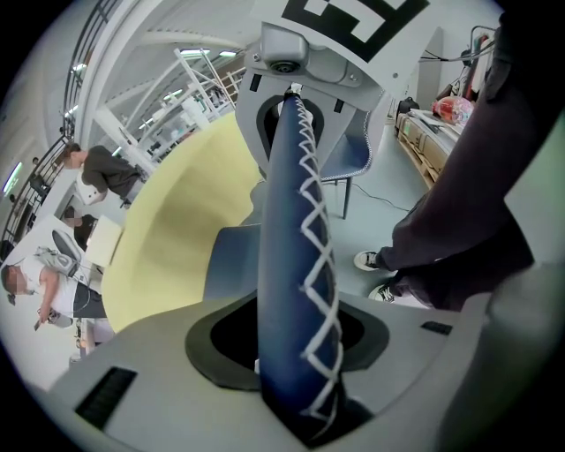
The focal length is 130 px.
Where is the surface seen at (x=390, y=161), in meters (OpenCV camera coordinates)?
(1.007, -0.585, 1.007)

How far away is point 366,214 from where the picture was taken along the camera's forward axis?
2.833 ft

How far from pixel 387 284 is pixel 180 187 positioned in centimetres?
106.9

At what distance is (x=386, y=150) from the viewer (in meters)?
1.087

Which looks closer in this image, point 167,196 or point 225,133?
point 167,196

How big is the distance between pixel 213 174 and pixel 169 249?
1.132ft

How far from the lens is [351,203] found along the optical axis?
0.938m

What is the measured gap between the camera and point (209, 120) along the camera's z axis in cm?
140.5

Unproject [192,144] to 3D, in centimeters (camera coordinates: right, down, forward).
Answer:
(-49.8, -43.0, 57.7)

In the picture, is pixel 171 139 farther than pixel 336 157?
Yes

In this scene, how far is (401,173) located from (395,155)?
26.4cm

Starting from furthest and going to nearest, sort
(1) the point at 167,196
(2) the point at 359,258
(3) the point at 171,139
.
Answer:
(3) the point at 171,139
(2) the point at 359,258
(1) the point at 167,196

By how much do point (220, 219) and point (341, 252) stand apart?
0.724m

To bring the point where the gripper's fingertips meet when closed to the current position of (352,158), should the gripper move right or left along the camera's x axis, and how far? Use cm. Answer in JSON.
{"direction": "right", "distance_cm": 31.2}

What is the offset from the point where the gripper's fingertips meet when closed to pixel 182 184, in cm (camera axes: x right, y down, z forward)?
(-33.7, -18.0, 24.9)

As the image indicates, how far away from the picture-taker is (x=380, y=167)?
3.336 ft

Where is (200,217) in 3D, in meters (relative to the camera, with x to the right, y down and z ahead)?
(-0.298, -0.020, 0.429)

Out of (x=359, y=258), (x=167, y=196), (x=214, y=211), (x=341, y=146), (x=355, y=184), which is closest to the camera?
(x=167, y=196)

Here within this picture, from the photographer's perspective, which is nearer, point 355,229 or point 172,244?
point 172,244

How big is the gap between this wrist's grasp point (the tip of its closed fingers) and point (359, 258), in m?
0.803

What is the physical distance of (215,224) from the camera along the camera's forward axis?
501 mm

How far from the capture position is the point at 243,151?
74.0 centimetres

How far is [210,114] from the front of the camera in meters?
1.336

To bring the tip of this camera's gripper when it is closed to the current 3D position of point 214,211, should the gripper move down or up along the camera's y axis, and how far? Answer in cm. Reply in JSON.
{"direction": "up", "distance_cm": 10.2}

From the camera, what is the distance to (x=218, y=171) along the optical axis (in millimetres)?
541

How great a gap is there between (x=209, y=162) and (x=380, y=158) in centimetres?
142.4

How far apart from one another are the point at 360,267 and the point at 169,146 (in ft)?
10.107
